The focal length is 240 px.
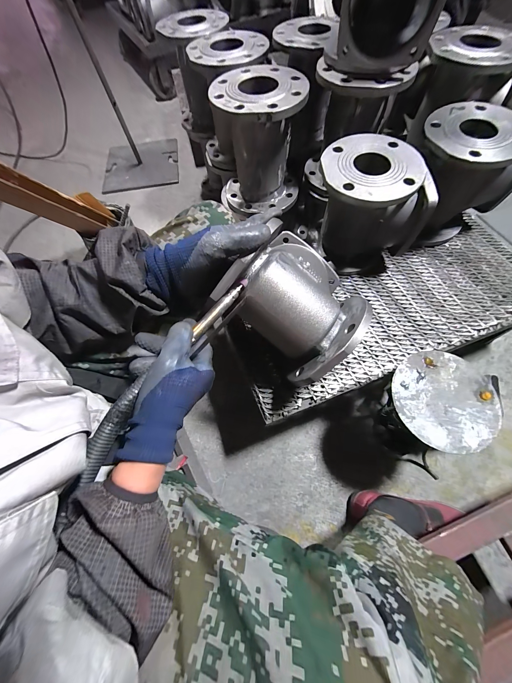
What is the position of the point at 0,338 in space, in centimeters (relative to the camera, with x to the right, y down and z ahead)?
(-18.6, -0.2, 17.7)

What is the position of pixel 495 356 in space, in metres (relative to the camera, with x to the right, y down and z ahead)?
(0.651, 0.041, 0.660)

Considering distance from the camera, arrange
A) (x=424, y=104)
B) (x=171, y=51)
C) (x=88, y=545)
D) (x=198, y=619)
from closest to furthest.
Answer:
(x=88, y=545), (x=198, y=619), (x=424, y=104), (x=171, y=51)

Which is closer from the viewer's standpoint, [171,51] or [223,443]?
[223,443]

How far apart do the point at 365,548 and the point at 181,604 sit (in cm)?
25.8

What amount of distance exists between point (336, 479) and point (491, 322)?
47.2cm

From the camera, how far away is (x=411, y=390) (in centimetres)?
41.3

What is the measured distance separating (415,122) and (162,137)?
3.814 feet

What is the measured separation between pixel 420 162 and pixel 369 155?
0.087 meters

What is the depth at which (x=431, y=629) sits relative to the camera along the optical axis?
26.6 cm

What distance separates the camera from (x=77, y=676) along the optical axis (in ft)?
0.458

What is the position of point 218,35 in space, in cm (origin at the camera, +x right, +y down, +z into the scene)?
(-9.5, -76.7, 60.8)

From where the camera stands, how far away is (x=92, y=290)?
0.280 m

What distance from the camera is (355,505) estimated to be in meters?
0.521

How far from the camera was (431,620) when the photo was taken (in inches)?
10.84

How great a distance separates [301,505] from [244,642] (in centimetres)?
40.9

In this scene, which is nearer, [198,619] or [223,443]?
[198,619]

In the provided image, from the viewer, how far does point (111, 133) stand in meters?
1.833

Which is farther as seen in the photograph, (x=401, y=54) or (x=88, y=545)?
(x=401, y=54)

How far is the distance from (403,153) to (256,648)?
0.684 metres

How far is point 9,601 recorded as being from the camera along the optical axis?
123 millimetres

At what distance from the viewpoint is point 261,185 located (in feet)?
1.976

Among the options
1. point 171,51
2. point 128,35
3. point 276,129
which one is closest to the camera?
point 276,129
